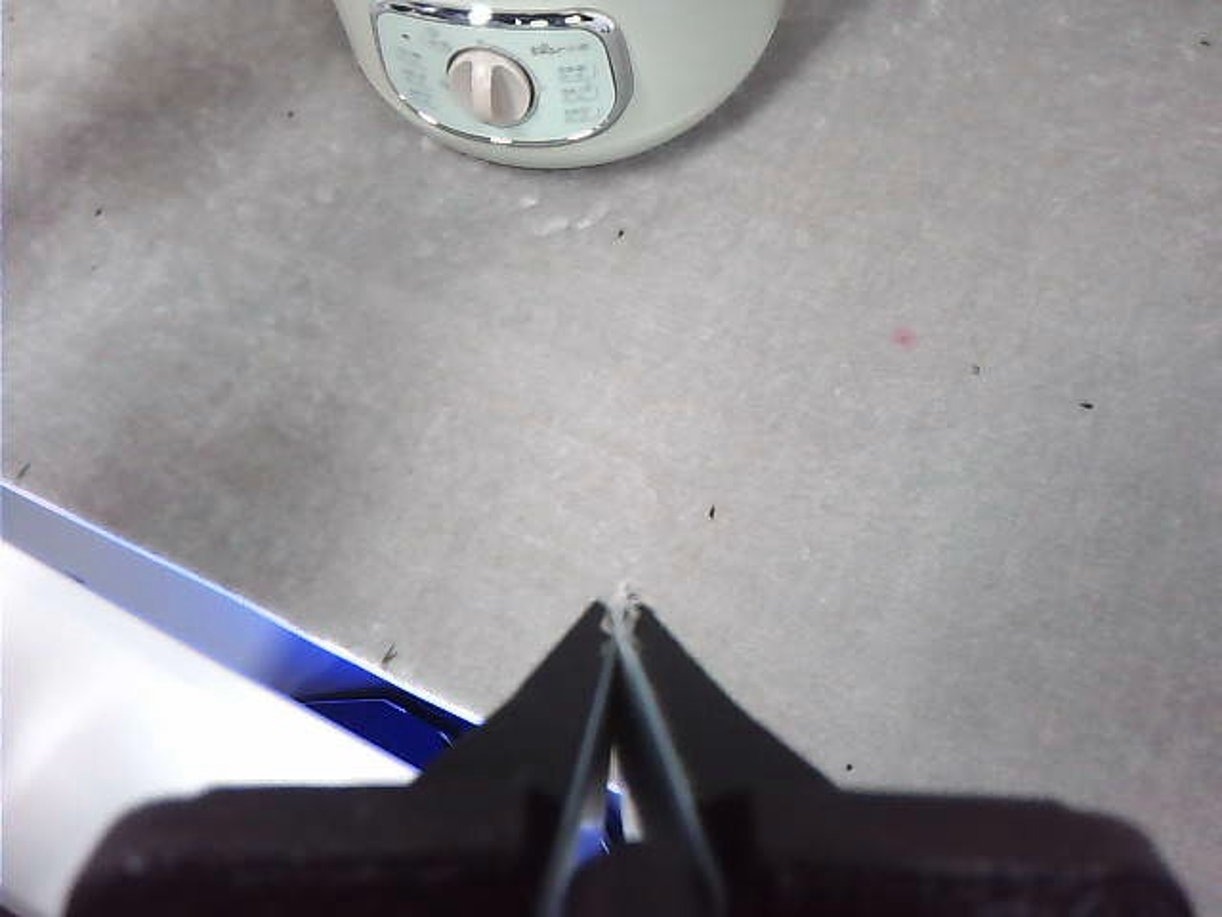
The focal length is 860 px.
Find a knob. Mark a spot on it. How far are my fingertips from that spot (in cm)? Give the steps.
Where the fingertips would meet: pixel (625, 622), depth ≈ 13.4 cm
Knob: pixel (489, 85), depth ≈ 38.5 cm
Forward = object depth − fingertip depth = 38.5 − 13.4 = 25.1 cm
Right of the fingertips ≈ -6.1 cm
Down from the fingertips ≈ -19.1 cm
Total distance = √(forward² + right² + down²) = √(25.1² + (-6.1)² + (-19.1)²) = 32.1 cm
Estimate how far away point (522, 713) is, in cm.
9.3
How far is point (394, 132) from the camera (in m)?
0.499
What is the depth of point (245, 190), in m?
0.490
